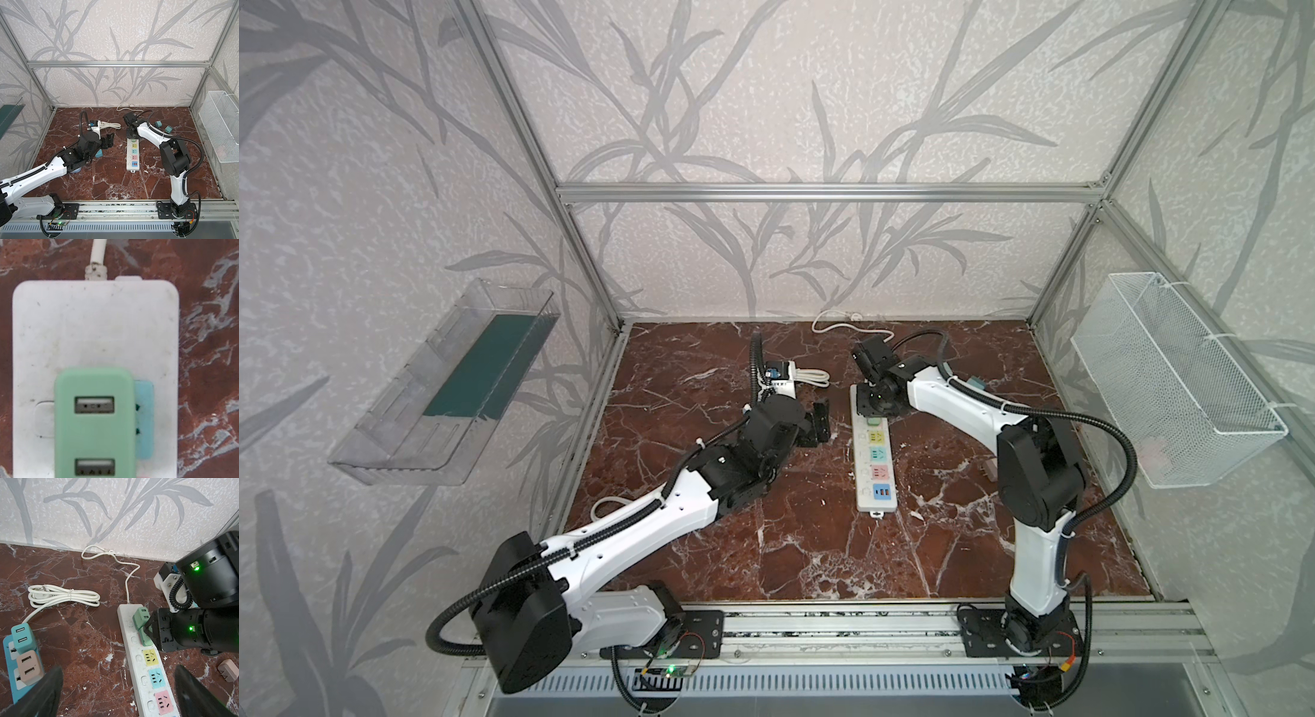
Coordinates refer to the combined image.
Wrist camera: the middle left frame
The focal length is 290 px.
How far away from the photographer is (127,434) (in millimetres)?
89

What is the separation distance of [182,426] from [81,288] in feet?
0.298

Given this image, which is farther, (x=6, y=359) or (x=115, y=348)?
(x=6, y=359)

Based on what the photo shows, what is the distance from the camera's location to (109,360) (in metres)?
0.135

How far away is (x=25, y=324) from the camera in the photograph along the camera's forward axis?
0.134m

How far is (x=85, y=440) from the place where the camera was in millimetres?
88

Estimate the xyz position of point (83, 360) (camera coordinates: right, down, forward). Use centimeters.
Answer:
(-1.7, 0.1, 13.4)

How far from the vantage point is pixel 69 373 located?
9.0 centimetres

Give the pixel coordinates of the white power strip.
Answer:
[91, 328]

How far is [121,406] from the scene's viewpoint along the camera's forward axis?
0.292 feet

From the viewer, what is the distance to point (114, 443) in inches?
3.47

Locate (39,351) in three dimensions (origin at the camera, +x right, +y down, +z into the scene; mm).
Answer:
(-38, -2, 134)

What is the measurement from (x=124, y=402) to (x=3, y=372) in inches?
3.99

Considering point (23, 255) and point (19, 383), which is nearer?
point (19, 383)

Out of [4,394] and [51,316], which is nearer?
[51,316]

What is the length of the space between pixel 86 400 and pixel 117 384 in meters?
0.011

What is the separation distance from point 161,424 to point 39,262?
10.8 centimetres

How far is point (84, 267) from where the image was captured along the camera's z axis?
167 millimetres
